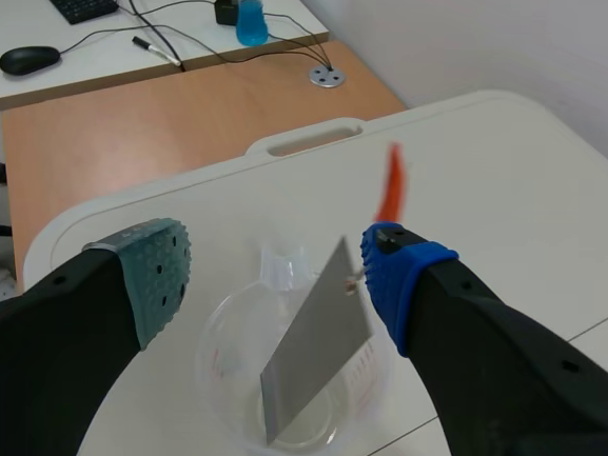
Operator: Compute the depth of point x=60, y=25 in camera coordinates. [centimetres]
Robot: I'd say 89.2 centimetres.
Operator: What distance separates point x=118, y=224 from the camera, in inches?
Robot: About 13.8 inches.
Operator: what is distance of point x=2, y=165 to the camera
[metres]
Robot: It's 1.531 metres away.
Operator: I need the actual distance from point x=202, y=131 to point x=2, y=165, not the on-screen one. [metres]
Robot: It's about 1.227 metres.
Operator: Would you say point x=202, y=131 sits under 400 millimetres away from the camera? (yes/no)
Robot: no
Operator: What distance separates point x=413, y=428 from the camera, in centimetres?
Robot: That's 27.6 centimetres.
